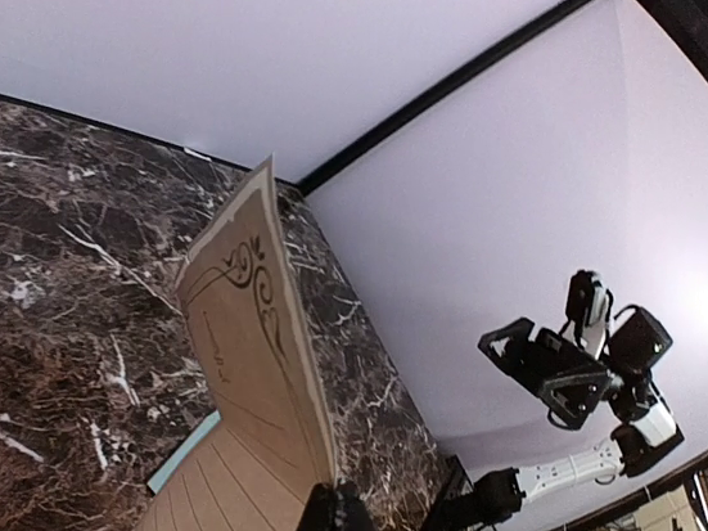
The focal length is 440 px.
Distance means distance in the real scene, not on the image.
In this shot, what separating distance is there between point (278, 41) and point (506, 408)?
82.6cm

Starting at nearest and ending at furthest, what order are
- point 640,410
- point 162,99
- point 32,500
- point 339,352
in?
1. point 32,500
2. point 640,410
3. point 162,99
4. point 339,352

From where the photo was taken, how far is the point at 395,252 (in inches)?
38.98

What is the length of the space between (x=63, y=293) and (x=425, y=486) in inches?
26.19

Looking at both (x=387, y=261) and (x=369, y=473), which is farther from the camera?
(x=387, y=261)

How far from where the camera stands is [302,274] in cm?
77.4

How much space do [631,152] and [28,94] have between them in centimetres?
104.9

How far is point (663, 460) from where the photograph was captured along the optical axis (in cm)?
73.2

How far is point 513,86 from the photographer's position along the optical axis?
889mm

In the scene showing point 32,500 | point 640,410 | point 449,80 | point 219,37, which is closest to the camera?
point 32,500

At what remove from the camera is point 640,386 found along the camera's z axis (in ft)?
1.475

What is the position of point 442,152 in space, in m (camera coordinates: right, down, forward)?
(0.199, -0.251, 0.952)

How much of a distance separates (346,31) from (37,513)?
28.28 inches

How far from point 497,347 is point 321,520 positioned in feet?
1.345

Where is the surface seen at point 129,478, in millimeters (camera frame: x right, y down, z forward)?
(-180, 174, 296)

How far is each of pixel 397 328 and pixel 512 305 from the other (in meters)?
0.260

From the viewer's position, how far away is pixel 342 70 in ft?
2.377

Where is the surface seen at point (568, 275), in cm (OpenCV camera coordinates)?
(44.5, 2.1, 84.2)

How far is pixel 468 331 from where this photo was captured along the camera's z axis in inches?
36.30

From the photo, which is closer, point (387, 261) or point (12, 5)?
point (12, 5)

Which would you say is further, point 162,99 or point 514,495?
point 514,495

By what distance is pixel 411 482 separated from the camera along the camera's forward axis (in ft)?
2.252

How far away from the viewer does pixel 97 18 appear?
0.378 metres
